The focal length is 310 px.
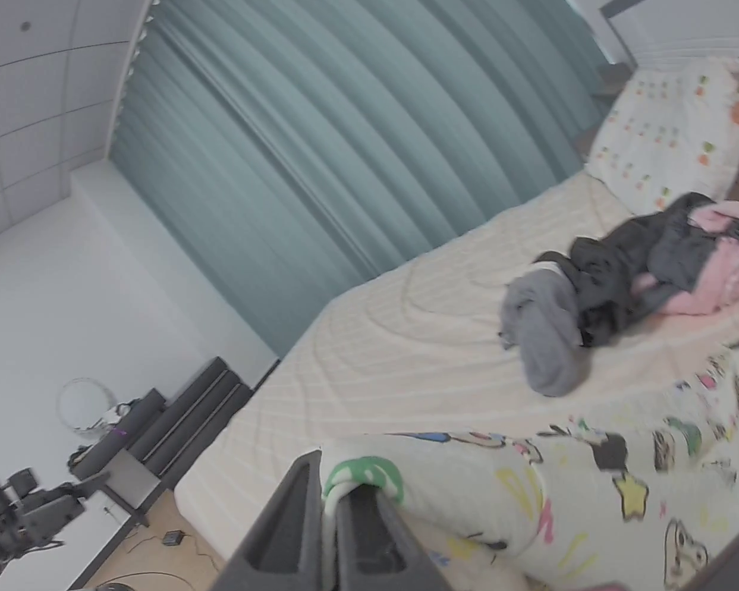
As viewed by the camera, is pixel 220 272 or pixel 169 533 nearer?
pixel 169 533

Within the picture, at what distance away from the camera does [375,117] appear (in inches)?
57.91

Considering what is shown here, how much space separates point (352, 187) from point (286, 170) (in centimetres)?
45.9

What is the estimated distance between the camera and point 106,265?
2367 mm

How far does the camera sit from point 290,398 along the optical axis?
3.815 ft

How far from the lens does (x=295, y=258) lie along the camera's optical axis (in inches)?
87.25

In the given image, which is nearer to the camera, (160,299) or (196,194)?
(196,194)

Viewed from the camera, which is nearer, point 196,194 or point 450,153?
point 450,153

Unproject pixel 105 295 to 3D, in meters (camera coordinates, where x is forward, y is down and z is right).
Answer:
(2.294, 0.006, -2.520)

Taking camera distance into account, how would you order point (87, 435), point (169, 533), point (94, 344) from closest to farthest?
point (169, 533) < point (87, 435) < point (94, 344)

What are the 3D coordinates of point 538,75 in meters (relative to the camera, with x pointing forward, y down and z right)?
(1.153, -0.982, 0.807)

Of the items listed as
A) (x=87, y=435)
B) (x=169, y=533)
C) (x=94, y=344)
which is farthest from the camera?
(x=94, y=344)

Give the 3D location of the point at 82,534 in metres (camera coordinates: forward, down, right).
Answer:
(1.390, 1.974, -2.198)

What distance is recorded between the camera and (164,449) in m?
1.953

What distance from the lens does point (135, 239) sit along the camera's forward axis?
2.379 meters

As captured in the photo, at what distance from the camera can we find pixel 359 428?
0.740 m

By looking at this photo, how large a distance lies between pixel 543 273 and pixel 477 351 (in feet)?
0.791

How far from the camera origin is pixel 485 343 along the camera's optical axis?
710 mm

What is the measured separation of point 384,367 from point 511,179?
114.6 centimetres

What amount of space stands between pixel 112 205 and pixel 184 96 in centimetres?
144.1

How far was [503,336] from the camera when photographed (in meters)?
0.665

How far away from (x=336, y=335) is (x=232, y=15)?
1.943 metres

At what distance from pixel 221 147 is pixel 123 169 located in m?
1.572
